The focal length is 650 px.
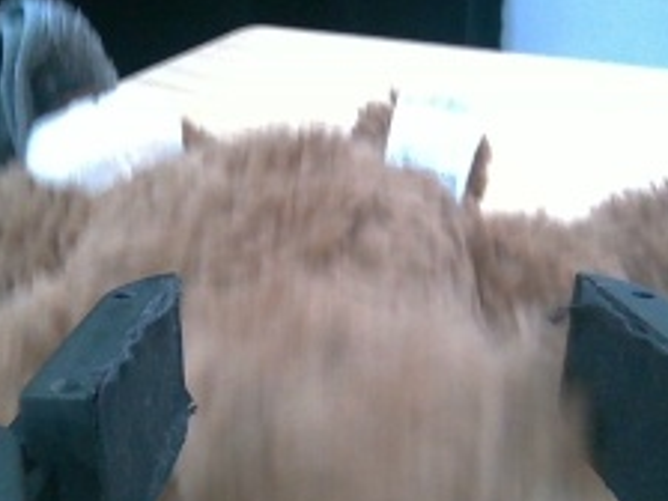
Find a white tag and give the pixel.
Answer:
(433, 141)

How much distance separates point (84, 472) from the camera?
66 millimetres

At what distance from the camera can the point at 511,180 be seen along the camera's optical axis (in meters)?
0.385

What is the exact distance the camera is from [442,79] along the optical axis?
540 mm

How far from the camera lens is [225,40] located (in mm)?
762

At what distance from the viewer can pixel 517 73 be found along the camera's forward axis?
526 mm

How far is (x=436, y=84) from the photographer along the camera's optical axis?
0.530 meters

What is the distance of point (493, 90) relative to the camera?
0.503 m

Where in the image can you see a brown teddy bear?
[359,314]

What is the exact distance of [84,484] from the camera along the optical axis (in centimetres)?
6.6

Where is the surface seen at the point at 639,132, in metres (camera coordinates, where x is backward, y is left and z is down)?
(-0.411, -0.190, -0.073)

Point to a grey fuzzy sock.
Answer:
(7, 64)
